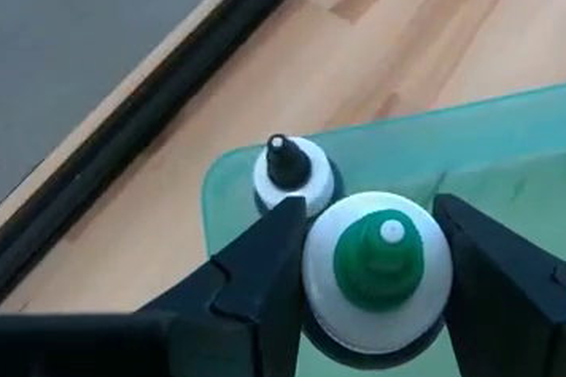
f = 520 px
The forward distance from the fingertips along the tool axis to the white cap at (320, 174) is 6.5 cm.
The white cap at (320, 174) is positioned to the gripper's left.
From the end effector fingertips to the green-capped food coloring bottle at (376, 261) it is 2.8 cm.
